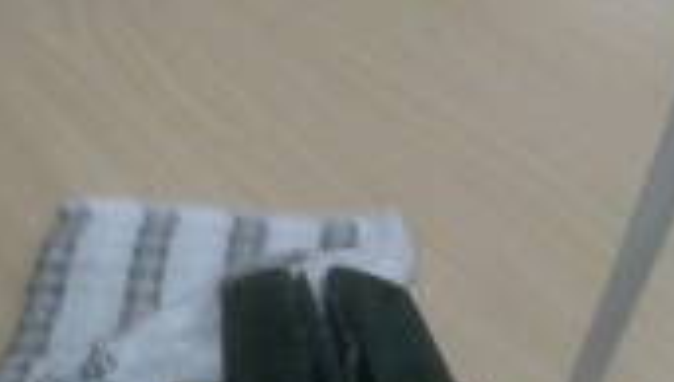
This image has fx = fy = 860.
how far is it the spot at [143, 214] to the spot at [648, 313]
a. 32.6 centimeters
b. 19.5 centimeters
b
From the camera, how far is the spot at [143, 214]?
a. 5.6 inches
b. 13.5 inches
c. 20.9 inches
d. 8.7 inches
b
